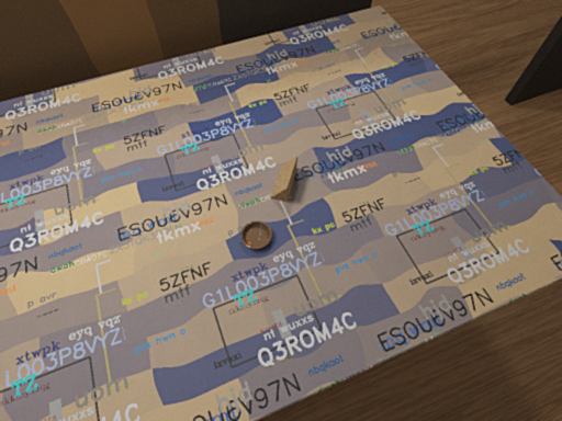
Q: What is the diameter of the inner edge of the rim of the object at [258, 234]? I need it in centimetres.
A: approximately 4.8 cm
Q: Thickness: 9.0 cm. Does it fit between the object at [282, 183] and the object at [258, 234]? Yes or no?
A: no
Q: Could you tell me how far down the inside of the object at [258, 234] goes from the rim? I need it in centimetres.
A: approximately 1.0 cm
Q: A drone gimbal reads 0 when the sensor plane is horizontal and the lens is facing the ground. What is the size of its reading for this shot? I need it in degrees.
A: approximately 30 deg
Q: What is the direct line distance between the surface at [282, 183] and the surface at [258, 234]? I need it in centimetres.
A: approximately 10.5 cm
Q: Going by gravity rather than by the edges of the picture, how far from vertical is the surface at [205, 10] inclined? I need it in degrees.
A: approximately 0 deg
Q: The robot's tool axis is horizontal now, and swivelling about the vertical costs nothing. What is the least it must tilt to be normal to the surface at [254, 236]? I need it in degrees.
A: approximately 89 deg
